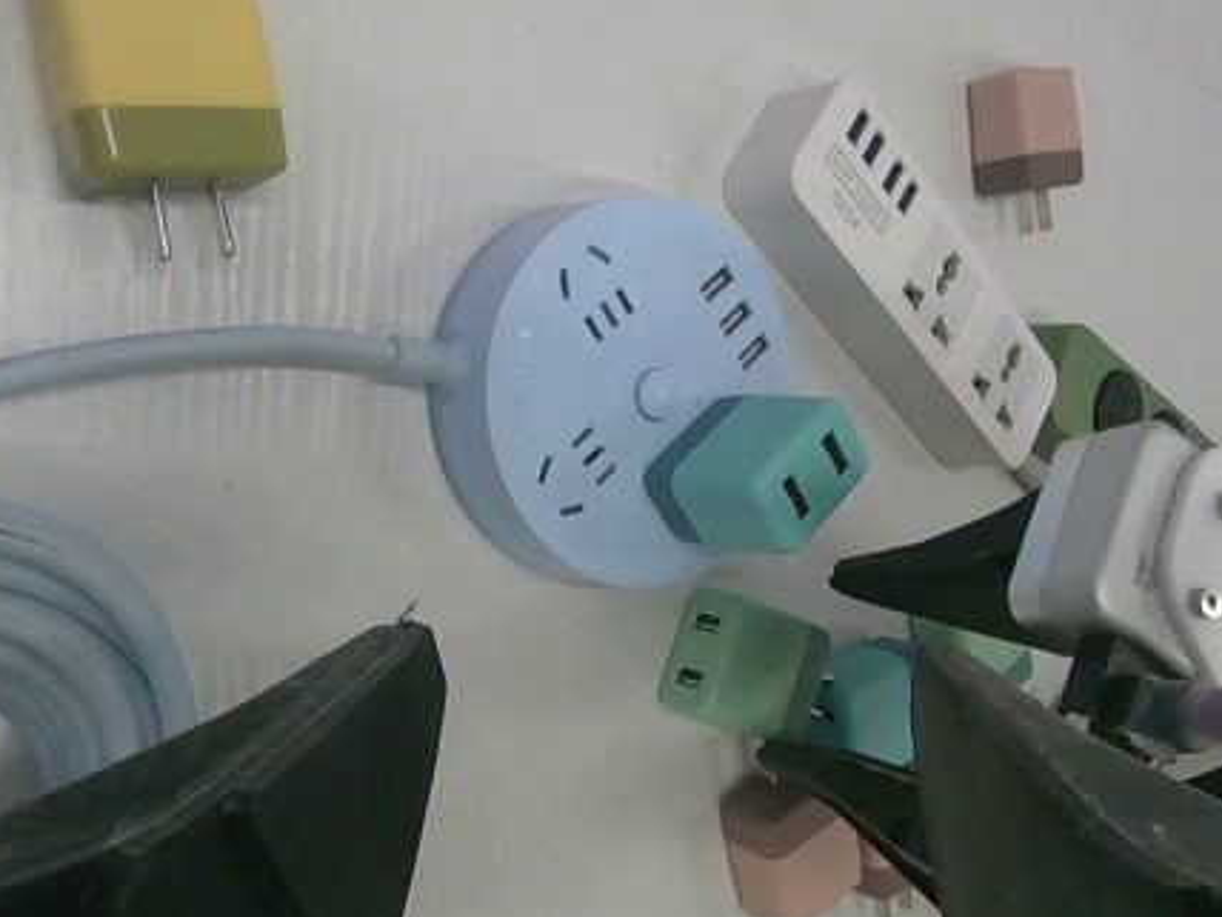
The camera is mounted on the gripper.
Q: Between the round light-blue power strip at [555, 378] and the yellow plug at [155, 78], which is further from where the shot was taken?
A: The round light-blue power strip
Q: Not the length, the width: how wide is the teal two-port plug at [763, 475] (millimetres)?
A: 53 millimetres
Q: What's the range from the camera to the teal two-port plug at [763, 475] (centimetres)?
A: 27.4 centimetres
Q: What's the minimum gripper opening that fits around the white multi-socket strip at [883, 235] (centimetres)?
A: 5.5 centimetres
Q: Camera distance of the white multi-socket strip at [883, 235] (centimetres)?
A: 35.9 centimetres
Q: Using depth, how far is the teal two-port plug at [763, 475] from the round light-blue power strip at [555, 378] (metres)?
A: 0.059 metres
